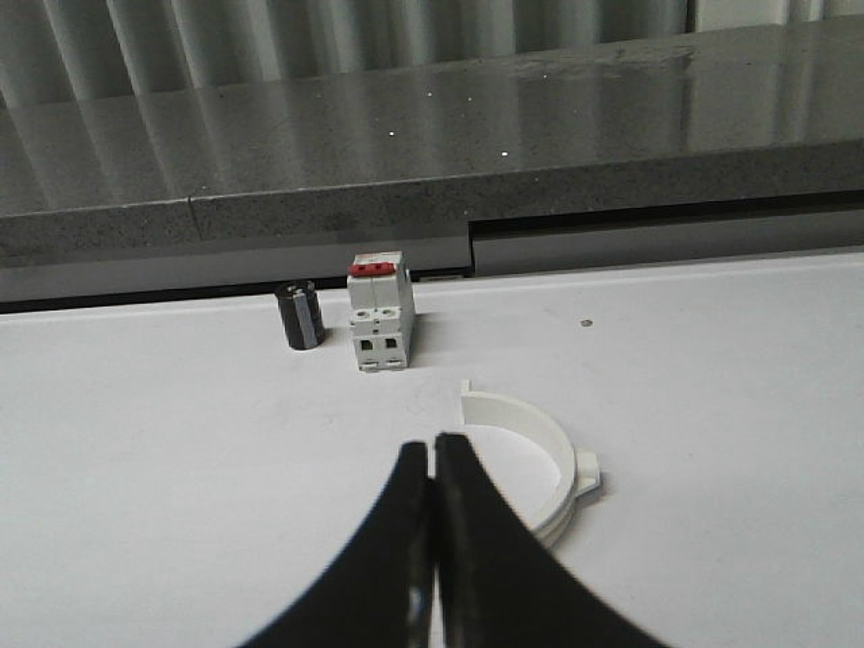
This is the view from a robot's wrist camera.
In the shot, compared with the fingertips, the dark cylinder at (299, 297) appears higher.
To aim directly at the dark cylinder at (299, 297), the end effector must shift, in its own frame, down.
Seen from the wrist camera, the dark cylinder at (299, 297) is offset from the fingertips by 0.100 m left.
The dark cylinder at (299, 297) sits 0.488 m from the camera.
